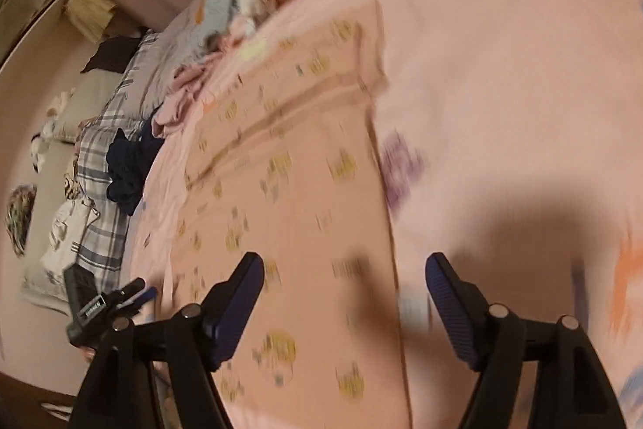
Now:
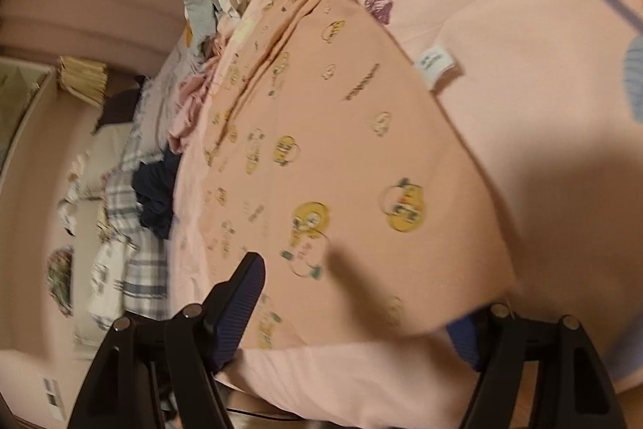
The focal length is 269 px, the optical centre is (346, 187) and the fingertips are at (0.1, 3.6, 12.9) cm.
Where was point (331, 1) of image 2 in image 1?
[350, 116]
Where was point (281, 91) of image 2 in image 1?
[273, 198]
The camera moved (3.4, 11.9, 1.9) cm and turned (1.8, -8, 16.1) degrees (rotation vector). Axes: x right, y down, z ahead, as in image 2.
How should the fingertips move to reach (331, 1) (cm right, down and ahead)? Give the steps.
Same point in image 1: (350, 116)
Lens distortion: too large to triangulate
Depth ≈ 21.0 cm
Right of the camera ≈ -1.5 cm
Down from the camera ≈ -17.6 cm
Offset = (right, down, depth) - fingertips = (-1.5, -17.6, 21.0) - (0.1, 3.6, 12.9) = (-1.6, -21.2, 8.1) cm
Between the fingers? no
